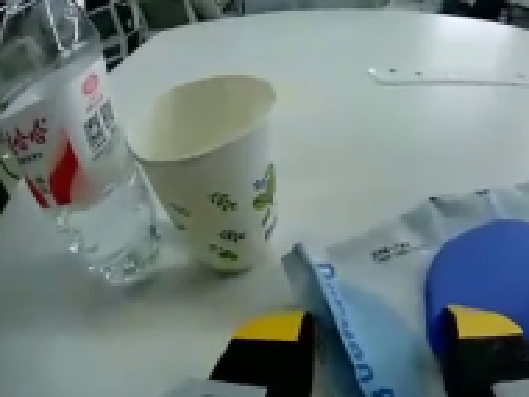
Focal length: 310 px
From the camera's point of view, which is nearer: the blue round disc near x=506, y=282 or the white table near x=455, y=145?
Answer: the blue round disc
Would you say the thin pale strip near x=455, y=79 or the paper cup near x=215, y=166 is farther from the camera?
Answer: the thin pale strip
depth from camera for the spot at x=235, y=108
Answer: 5.9 inches
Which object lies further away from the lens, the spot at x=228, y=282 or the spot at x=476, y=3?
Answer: the spot at x=476, y=3
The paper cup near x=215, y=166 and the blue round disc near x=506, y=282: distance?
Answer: 5.4 inches
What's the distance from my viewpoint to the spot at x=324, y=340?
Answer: 4.7 inches
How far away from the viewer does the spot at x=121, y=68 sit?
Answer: 21.2 inches
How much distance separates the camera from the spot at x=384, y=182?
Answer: 7.7 inches
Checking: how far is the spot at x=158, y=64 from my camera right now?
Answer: 19.4 inches
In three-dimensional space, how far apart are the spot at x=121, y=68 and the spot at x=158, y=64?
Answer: 4.6 inches
